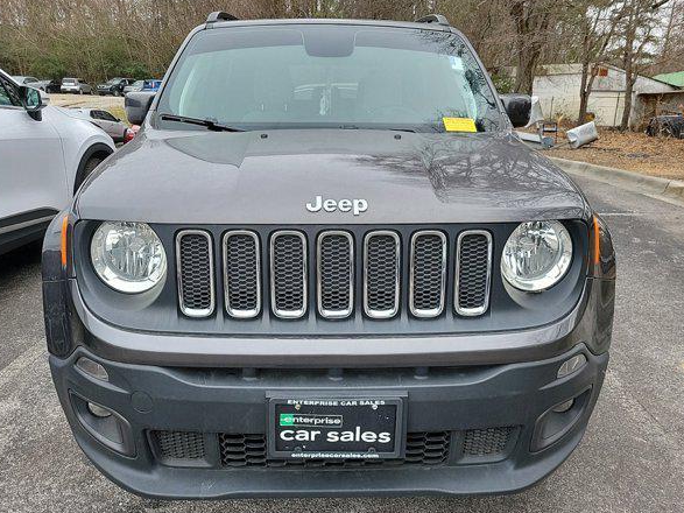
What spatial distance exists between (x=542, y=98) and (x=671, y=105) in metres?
5.68

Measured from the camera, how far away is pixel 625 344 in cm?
356

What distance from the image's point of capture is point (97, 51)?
163ft

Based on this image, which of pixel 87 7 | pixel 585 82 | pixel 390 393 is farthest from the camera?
pixel 87 7

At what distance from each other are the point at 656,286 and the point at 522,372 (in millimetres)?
3539

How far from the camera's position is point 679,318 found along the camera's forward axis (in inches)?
156

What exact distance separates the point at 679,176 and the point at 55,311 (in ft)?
33.4

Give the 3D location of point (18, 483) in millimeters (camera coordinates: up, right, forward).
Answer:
(-889, -1271, 2247)

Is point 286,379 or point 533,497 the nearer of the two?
point 286,379

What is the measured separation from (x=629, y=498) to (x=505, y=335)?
3.63ft

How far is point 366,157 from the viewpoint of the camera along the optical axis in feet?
6.47

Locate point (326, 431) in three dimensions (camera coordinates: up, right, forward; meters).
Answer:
(-0.50, -0.04, 1.65)

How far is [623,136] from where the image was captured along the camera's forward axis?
18041 millimetres

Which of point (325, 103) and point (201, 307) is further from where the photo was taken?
point (325, 103)

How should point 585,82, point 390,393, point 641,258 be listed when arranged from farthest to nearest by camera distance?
point 585,82, point 641,258, point 390,393

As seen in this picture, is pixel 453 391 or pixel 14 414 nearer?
pixel 453 391

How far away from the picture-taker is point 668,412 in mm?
2835

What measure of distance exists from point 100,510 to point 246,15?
29.4m

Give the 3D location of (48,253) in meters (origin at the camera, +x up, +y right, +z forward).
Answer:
(0.01, -0.91, 1.77)

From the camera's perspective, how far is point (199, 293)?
168 centimetres

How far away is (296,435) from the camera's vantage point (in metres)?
1.65

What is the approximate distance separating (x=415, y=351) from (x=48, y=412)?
2023 mm

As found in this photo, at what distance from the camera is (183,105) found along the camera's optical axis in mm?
2788
